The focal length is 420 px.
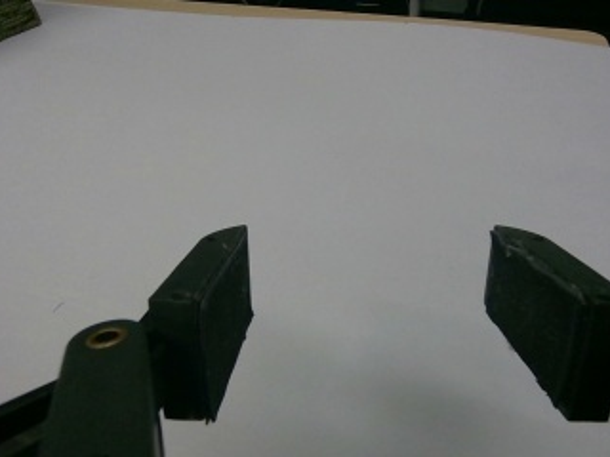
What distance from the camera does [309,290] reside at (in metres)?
0.196

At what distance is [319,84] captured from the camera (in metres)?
0.343

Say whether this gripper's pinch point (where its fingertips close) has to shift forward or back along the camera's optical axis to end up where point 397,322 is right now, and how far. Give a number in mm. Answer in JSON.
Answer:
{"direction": "forward", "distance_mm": 67}

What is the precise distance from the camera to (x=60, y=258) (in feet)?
0.747

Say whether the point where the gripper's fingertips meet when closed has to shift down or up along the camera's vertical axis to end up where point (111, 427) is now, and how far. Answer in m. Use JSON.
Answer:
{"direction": "down", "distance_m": 0.018}

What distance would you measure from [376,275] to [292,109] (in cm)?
16.9

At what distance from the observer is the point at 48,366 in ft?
0.596

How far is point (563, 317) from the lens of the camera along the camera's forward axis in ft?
0.230

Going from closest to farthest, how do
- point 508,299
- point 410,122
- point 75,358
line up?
1. point 75,358
2. point 508,299
3. point 410,122

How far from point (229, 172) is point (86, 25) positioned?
0.364 metres

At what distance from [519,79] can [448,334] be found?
25.0 centimetres

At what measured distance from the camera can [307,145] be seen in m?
0.281

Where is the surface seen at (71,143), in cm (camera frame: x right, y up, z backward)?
(-16.8, 6.1, -30.9)

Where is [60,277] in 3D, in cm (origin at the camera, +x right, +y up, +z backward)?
(-12.3, -2.5, -21.7)

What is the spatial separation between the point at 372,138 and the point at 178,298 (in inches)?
9.15

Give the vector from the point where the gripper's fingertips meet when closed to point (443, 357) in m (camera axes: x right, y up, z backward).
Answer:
(0.040, -0.046, -0.053)

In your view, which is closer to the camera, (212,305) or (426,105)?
(212,305)

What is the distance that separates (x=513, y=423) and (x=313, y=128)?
218 mm

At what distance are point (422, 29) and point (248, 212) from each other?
0.294m

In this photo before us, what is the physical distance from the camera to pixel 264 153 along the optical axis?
0.916ft

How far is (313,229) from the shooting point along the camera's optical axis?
0.737 ft

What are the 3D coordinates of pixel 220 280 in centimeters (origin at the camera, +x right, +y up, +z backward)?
(-1.6, -1.0, -7.9)

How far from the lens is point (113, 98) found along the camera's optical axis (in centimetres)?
35.7

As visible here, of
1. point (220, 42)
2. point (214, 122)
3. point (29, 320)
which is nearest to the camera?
point (29, 320)

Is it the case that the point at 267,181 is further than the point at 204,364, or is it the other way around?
the point at 267,181

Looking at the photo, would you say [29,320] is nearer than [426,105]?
Yes

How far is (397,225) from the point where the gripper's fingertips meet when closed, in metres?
0.114
